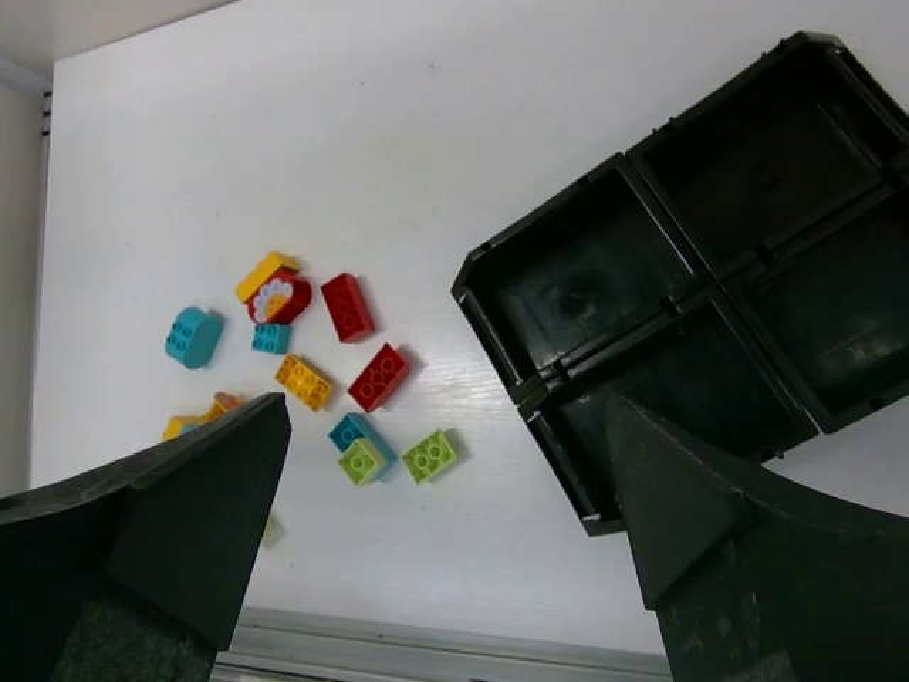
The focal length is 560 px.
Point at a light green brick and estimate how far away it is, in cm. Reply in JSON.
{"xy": [433, 453], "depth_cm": 50.8}
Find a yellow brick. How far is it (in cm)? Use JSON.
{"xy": [273, 262], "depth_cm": 57.4}
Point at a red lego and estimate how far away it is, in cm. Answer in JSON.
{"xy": [348, 311], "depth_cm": 54.9}
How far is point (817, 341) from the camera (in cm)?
42.8
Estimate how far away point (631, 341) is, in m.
0.401
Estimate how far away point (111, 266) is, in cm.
69.7
